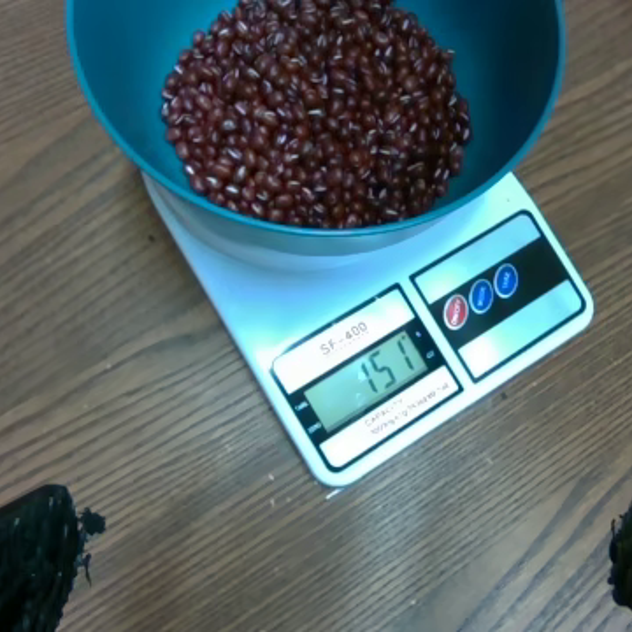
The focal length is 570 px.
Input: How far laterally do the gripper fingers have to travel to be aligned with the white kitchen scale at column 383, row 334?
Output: right 1.0 cm
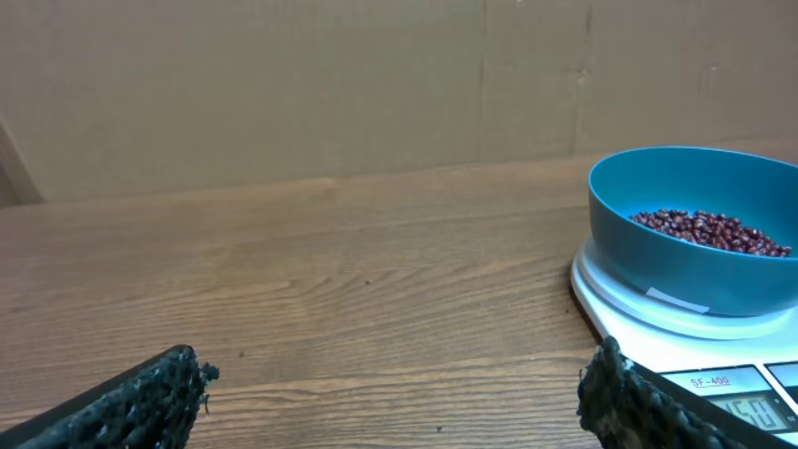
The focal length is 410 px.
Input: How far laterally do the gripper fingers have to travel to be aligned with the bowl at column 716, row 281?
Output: right 19.0 cm
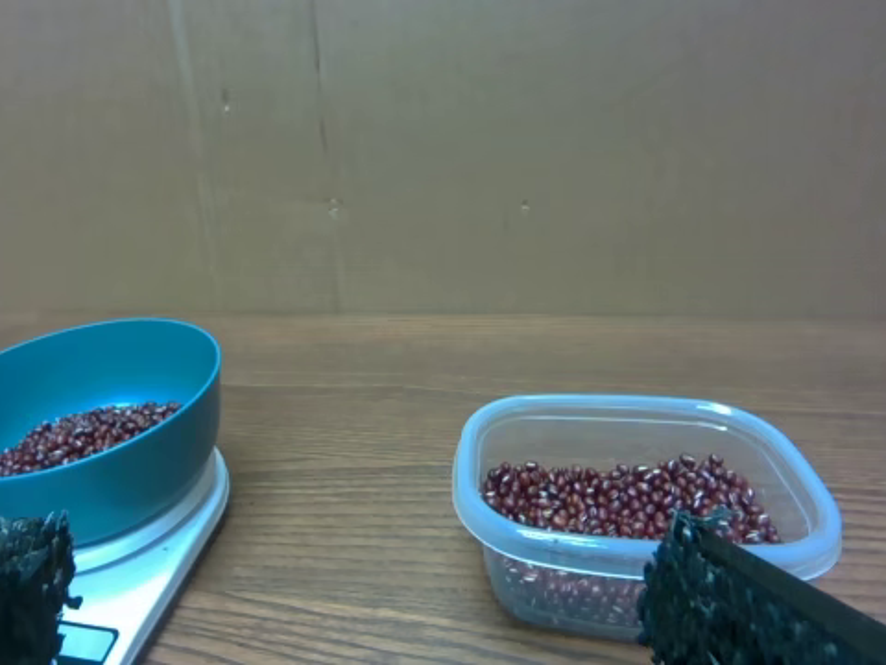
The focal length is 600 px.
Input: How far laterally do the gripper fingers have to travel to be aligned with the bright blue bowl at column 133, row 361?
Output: left 16.1 cm
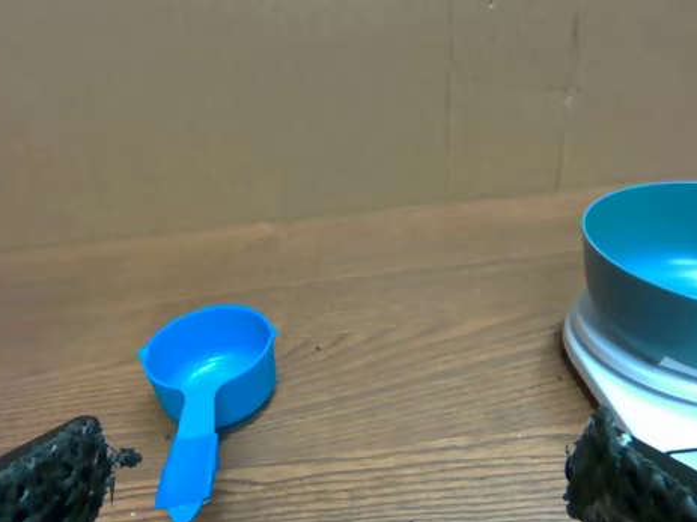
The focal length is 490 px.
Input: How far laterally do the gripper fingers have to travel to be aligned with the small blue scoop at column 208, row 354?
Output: left 10.6 cm
